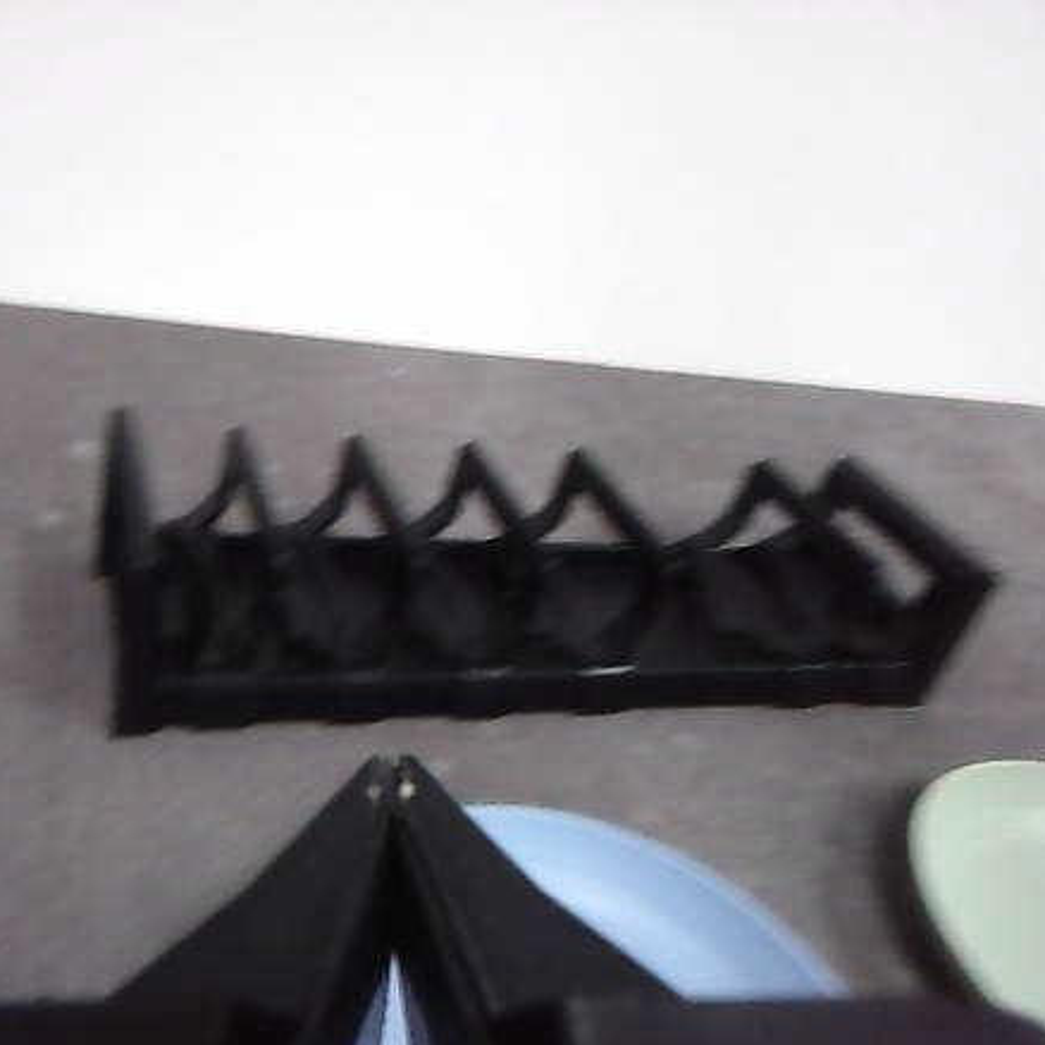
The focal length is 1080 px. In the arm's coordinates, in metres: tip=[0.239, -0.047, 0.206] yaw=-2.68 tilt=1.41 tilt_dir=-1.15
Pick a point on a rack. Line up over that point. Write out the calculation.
Rack: at (528, 609)
Where the gripper would land: below the picture
Error right in the picture ≈ 0.088 m
Error up in the picture ≈ 0.277 m
Picture right, in the arm's axes = (cos(yaw), sin(yaw)) = (cos(-2.68), sin(-2.68)) = (-0.895, -0.445)
Picture up, in the arm's axes = (-sin(yaw), cos(yaw)) = (0.445, -0.895)
Move = error right * picture right + error up * picture up = 0.088 * (-0.895, -0.445) + 0.277 * (0.445, -0.895) = (0.045, -0.287) m
Goal = tip + move = (0.239, -0.047) + (0.045, -0.287) = (0.284, -0.334) m
Distance to move = sqrt(0.045^2 + (-0.287)^2) = 0.291 m
Lined up already (within 0.02 m)? 0.291 >= 0.02, so no
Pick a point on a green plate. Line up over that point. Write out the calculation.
Green plate: at (1041, 895)
Where the gripper would land: below the picture
Error right in the picture ≈ 0.309 m
Error up in the picture ≈ 0.214 m
Picture right, in the arm's axes = (cos(yaw), sin(yaw)) = (cos(-2.68), sin(-2.68)) = (-0.895, -0.445)
Picture up, in the arm's axes = (-sin(yaw), cos(yaw)) = (0.445, -0.895)
Move = error right * picture right + error up * picture up = 0.309 * (-0.895, -0.445) + 0.214 * (0.445, -0.895) = (-0.181, -0.329) m
Goal = tip + move = (0.239, -0.047) + (-0.181, -0.329) = (0.058, -0.376) m
Distance to move = sqrt((-0.181)^2 + (-0.329)^2) = 0.376 m
Lined up already (within 0.02 m)? 0.376 >= 0.02, so no
